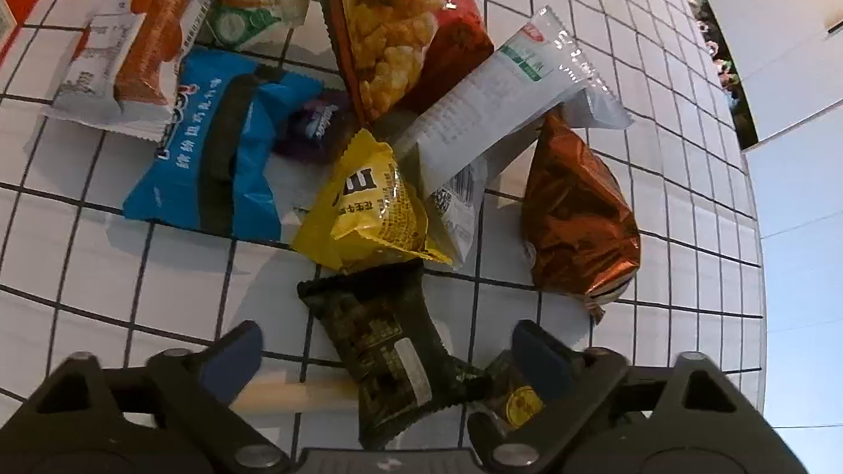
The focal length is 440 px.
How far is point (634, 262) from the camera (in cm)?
16.2
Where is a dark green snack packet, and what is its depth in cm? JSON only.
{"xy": [374, 316], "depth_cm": 15.7}
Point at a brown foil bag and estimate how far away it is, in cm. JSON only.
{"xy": [579, 224], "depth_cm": 17.0}
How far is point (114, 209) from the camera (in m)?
0.161
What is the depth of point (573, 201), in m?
0.171
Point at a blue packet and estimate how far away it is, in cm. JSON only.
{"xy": [205, 182], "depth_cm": 14.9}
